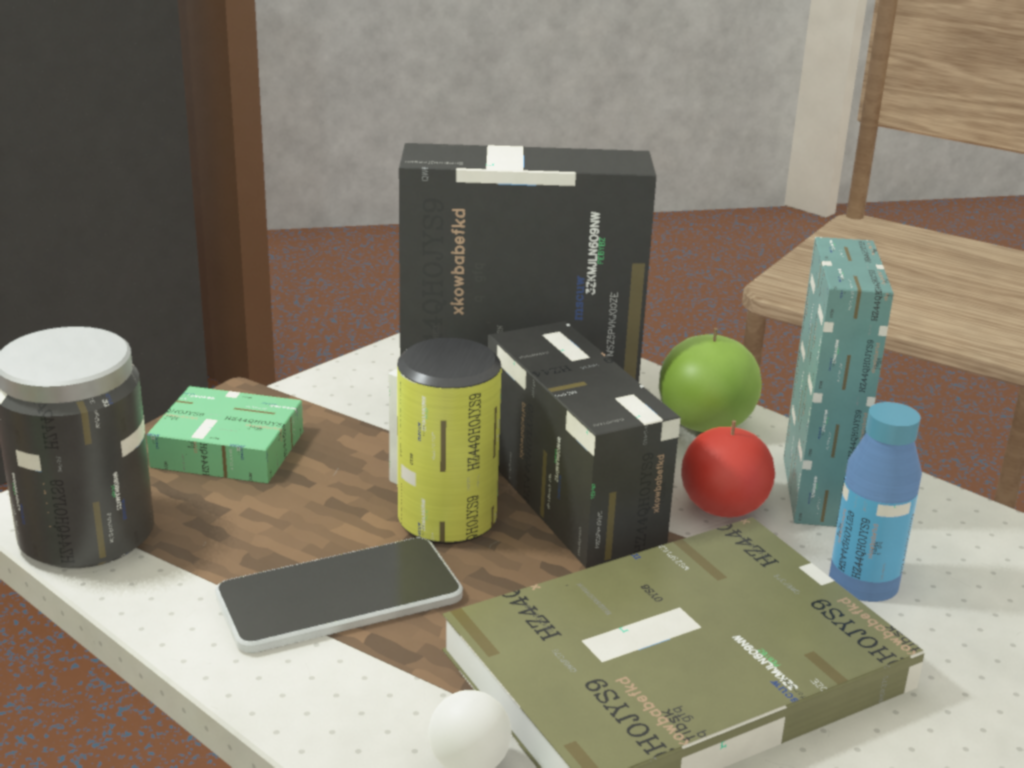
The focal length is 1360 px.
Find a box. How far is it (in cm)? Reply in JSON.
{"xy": [525, 243], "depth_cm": 96.3}
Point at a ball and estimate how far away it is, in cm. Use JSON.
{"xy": [469, 731], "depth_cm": 68.1}
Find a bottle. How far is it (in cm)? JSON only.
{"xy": [878, 505], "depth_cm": 81.9}
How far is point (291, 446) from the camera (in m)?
0.99
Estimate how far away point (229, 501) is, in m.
0.93
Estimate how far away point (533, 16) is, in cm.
321.6
